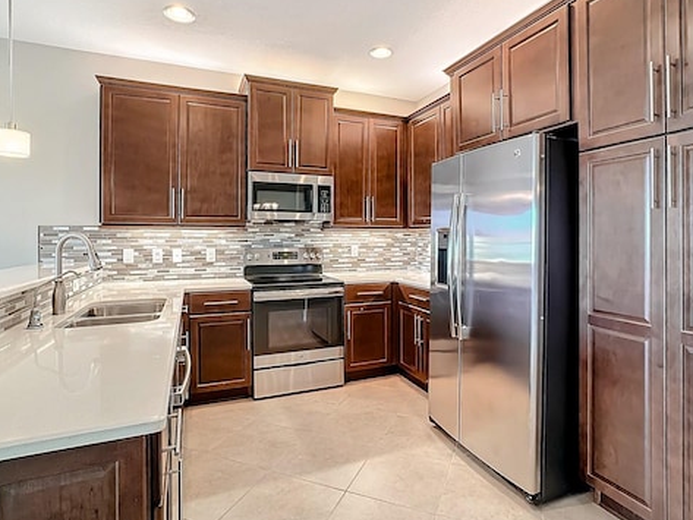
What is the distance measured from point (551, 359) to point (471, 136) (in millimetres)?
1409

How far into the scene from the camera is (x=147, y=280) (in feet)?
11.2

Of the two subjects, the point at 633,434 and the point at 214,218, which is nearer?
the point at 633,434

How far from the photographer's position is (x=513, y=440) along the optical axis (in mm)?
2052

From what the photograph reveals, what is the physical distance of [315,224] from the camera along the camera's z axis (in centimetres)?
393

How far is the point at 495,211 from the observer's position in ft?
6.94

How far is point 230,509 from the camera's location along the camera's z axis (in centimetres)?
203

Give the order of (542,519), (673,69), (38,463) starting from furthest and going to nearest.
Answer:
(542,519), (673,69), (38,463)

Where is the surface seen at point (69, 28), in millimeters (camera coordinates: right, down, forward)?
(-1936, -1630, 2819)

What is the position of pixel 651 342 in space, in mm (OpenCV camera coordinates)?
(1263, 335, 1642)

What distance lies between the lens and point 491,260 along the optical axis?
216cm

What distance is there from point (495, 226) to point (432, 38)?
163 centimetres

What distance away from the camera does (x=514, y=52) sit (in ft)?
7.06

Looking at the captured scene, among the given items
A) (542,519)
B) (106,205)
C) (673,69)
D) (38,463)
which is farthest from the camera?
(106,205)

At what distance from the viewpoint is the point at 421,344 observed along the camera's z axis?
335 cm

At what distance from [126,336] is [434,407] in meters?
1.94

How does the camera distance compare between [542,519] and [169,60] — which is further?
[169,60]

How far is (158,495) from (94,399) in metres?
0.30

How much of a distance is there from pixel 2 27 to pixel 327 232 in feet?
9.37

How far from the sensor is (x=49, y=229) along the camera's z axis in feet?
10.4

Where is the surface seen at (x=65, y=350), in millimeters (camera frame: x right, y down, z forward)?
(-1002, 319, 1507)

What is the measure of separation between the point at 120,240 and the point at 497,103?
302 cm
